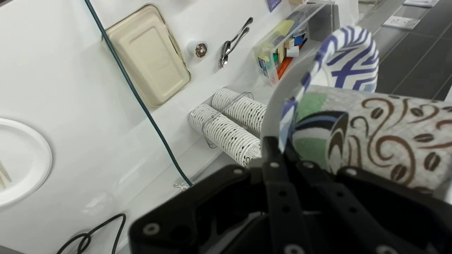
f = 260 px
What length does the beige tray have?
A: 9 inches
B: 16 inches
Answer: A
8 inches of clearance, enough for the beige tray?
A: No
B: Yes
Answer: B
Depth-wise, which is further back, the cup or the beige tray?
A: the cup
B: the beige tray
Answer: B
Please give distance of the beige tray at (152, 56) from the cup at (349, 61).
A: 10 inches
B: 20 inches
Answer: B
